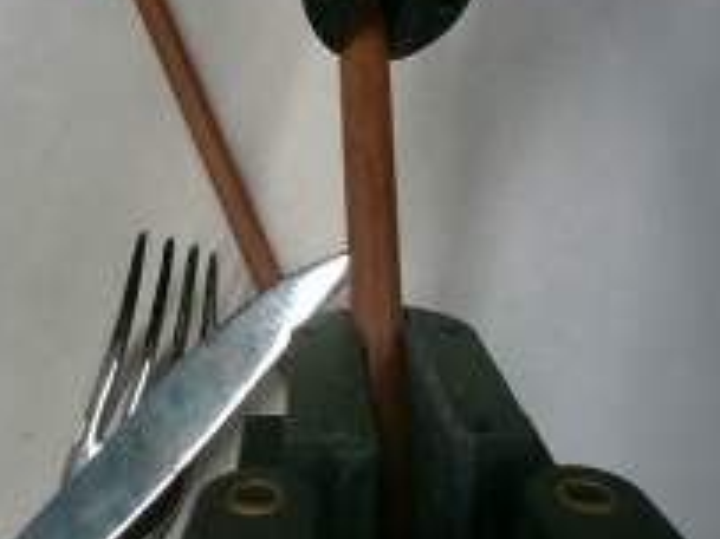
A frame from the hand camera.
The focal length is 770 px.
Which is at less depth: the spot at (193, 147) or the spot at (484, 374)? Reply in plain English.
Of the spot at (193, 147) and the spot at (484, 374), nearest the camera position is the spot at (484, 374).
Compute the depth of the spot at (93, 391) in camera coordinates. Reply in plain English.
The camera is separated from the spot at (93, 391) by 0.15 meters.
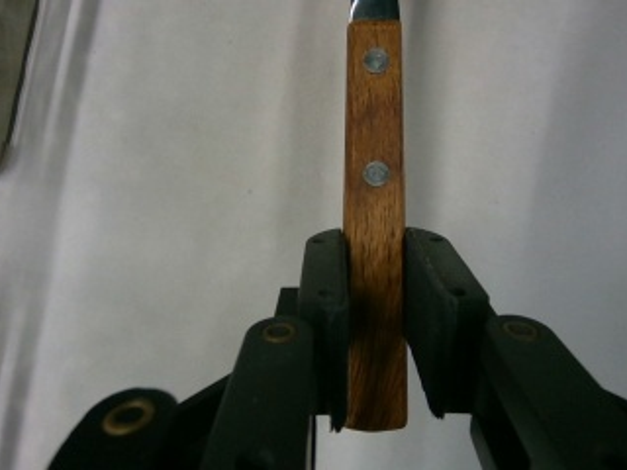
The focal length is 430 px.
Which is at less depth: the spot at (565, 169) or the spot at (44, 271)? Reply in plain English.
Of the spot at (565, 169) and the spot at (44, 271), nearest the camera position is the spot at (565, 169).
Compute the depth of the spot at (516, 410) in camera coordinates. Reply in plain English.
The camera is separated from the spot at (516, 410) by 0.05 meters.
